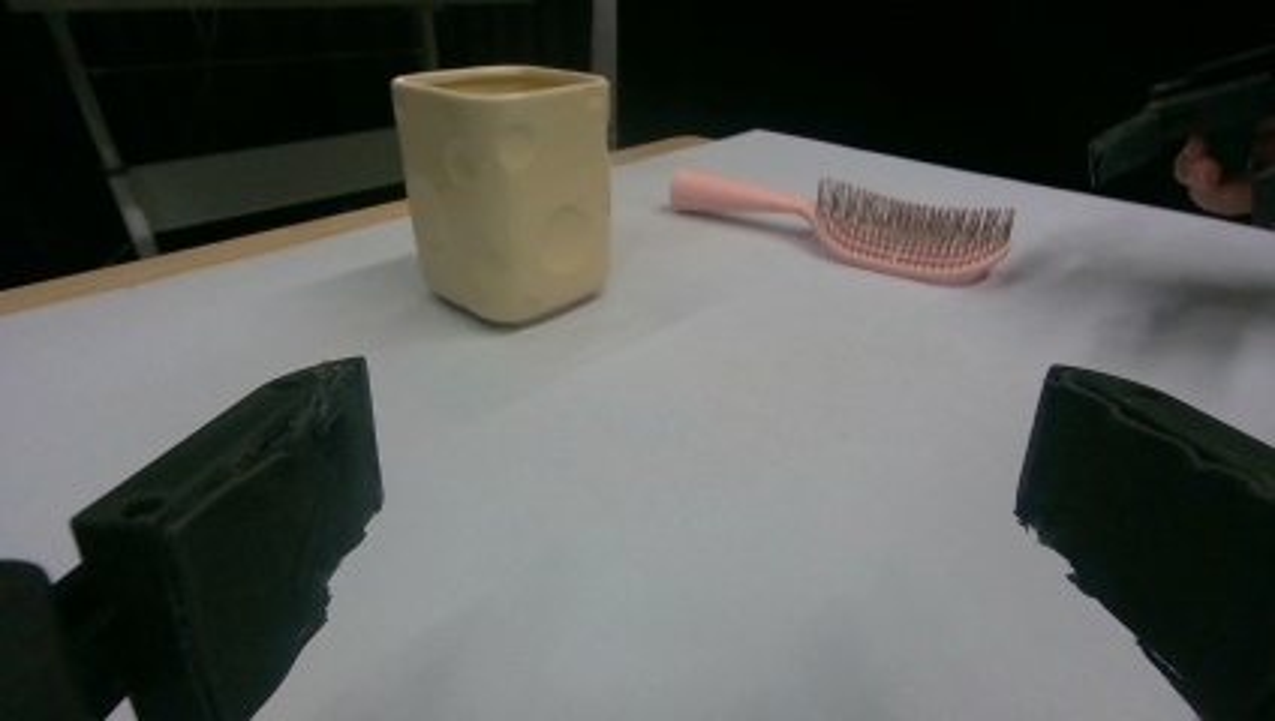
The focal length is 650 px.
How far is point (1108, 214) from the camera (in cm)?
50.4
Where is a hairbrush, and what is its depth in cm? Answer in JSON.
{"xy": [918, 241], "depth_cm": 40.2}
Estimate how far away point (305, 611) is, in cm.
7.2
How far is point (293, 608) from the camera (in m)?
0.070
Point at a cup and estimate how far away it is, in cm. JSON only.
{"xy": [503, 124], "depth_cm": 26.9}
